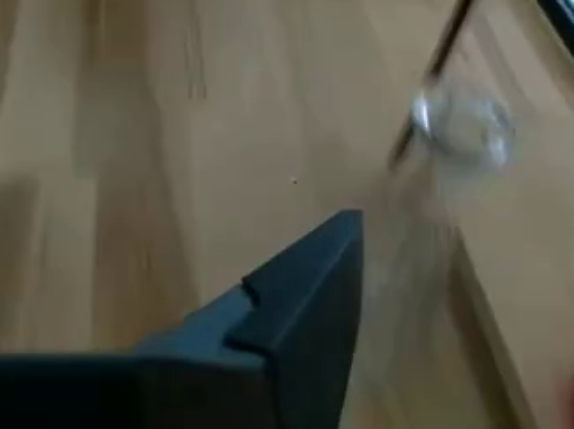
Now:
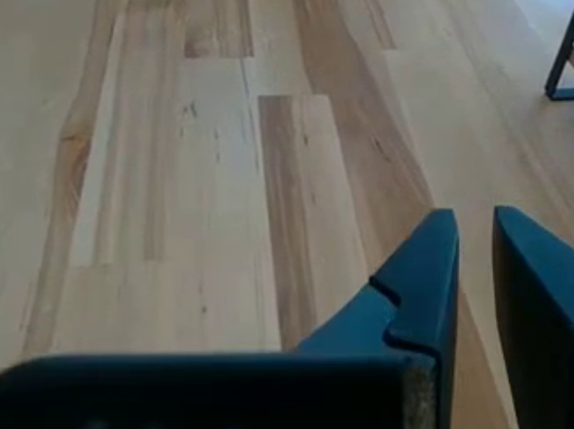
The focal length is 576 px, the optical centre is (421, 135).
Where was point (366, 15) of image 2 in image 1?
[180, 53]
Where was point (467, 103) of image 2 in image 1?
[284, 191]
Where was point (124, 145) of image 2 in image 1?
out of view
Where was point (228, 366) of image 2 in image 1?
on the gripper
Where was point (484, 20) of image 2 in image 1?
[334, 65]
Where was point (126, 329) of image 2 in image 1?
out of view
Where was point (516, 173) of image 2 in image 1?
hidden
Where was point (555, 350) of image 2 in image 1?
on the gripper
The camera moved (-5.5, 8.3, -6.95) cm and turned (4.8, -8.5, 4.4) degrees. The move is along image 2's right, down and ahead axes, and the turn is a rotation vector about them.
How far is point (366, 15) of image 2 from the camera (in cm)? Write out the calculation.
Match in image 1: (180, 53)
Lens distortion: small
Corrected for the turn = (180, 53) rotated by (-4.8, 8.5, -4.4) degrees = (273, 119)
Disparity in y = 119 - 15 = 104 px
Pixels from centre = 119 - 135 = -16 px
Depth = (focal length * move down - pixels from centre * move ahead) / disparity = (576 * 8.3 - (-16) * (-6.95)) / 104 = (4780.8 - 111.2) / 104 = 4669.6 / 104 = 44.9 cm
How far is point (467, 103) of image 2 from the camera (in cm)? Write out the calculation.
Match in image 1: (284, 191)
Lens distortion: small
Corrected for the turn = (284, 191) rotated by (-4.8, 8.5, -4.4) degrees = (377, 245)
Disparity in y = 245 - 103 = 142 px
Pixels from centre = 245 - 135 = 110 px
Depth = (focal length * move down - pixels from centre * move ahead) / disparity = (576 * 8.3 - 110 * (-6.95)) / 142 = (4780.8 - (-764.5)) / 142 = 5545.3 / 142 = 39.1 cm
